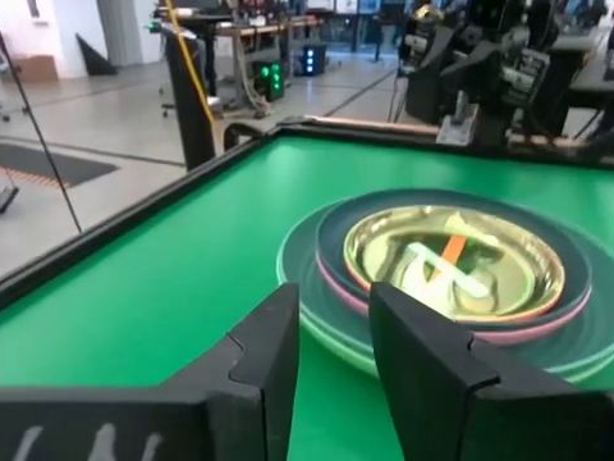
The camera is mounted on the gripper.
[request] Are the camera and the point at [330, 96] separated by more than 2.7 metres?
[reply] Yes
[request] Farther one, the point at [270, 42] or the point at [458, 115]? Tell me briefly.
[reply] Farther: the point at [270, 42]
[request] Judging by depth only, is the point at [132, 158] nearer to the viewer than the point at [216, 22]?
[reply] Yes
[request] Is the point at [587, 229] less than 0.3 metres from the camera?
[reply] No
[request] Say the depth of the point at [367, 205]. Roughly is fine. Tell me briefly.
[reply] Roughly 0.4 metres from the viewpoint.
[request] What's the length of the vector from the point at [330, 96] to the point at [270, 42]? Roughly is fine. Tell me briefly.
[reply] That's roughly 1.0 metres.
